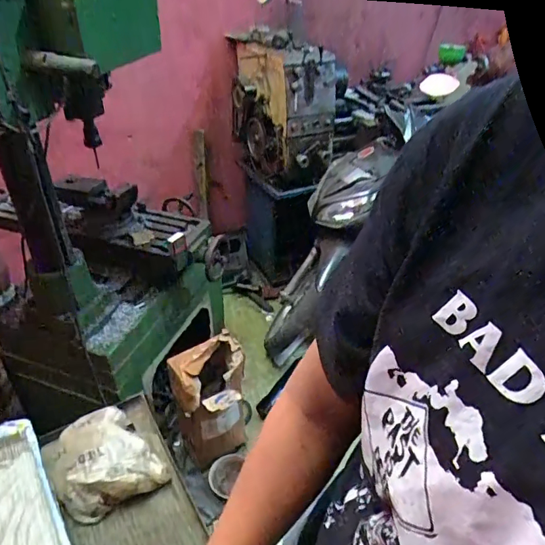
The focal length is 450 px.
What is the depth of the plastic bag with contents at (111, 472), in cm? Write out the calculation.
Edge pixels: (56, 495), (148, 443)
Physical span ≈ 17.2 cm
Span in pixels = √((148 - 56)² + (495 - 443)²) = 106 px
Depth = focal length · physical span / span in pixels = 450 · 17.2 / 106 = 73.0 cm
